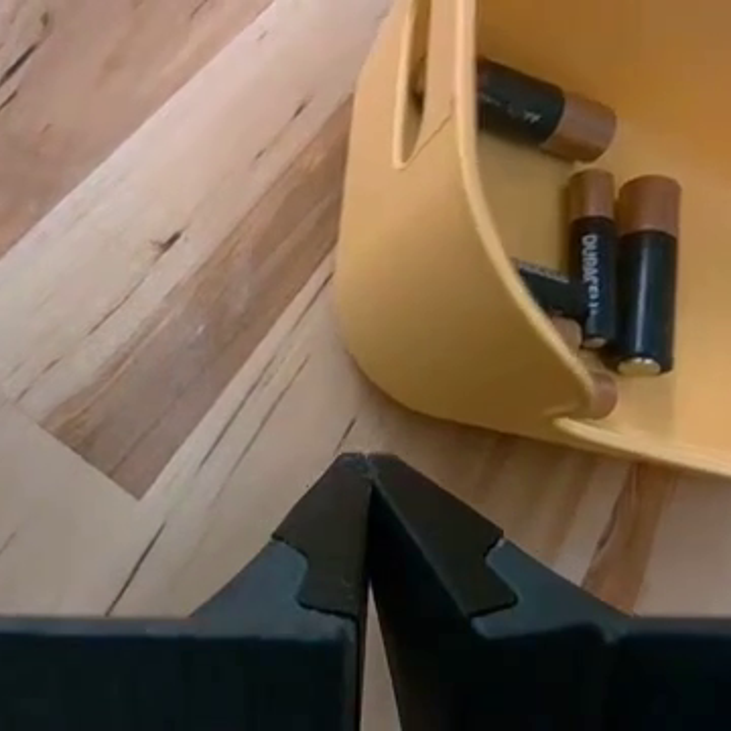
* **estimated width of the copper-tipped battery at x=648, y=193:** 1.3 centimetres
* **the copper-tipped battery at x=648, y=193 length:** 4.9 centimetres
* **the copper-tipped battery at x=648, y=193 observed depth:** 15.5 centimetres
